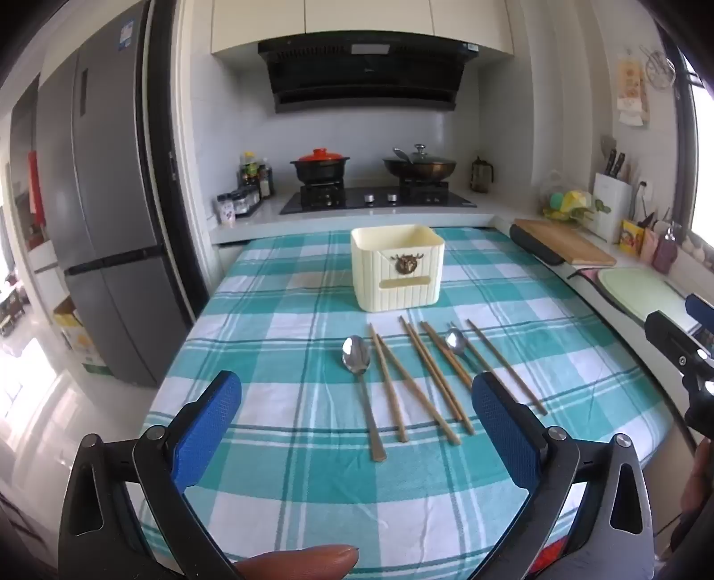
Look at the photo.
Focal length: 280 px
Query: Give the 3D distance separating the point at <392, 235> and the point at <520, 228>. In inches, please. Number only.
Result: 19.1
Query: Measured from the camera, is the point at <293, 304> farther than the point at <246, 459>?
Result: Yes.
Query: Is it the point at <372, 296> or the point at <520, 228> that's farther from the camera?
Result: point at <520, 228>
Query: What's the z-distance of the point at <257, 340> from the camera? In inches, please. Number only.
Result: 18.0
Query: Who's farther from the camera here, the point at <392, 235> or the point at <304, 381>?
Result: point at <392, 235>
Query: What's the as-the-crow-flies distance from the point at <304, 381> to the point at <293, 304>? In inches, please. Number only.
Result: 8.1
